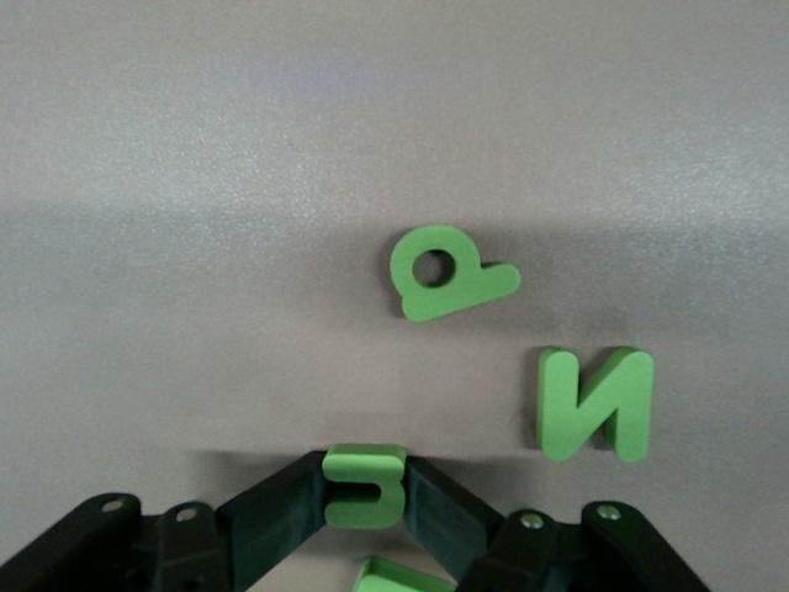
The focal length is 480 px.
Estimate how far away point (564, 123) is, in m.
0.13
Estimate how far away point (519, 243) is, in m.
0.13
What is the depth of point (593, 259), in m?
0.13
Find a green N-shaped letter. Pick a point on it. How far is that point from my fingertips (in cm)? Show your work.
Where the fingertips would meet: at (368, 482), depth ≈ 16.4 cm
Green N-shaped letter: at (614, 400), depth ≈ 13.1 cm
Forward = object depth - fingertip depth = 13.1 - 16.4 = -3.3 cm
Right of the fingertips ≈ 7.0 cm
Down from the fingertips ≈ -3.5 cm
Total distance = sqrt(forward^2 + right^2 + down^2) = sqrt((-3.3)^2 + 7.0^2 + (-3.5)^2) = 8.5 cm
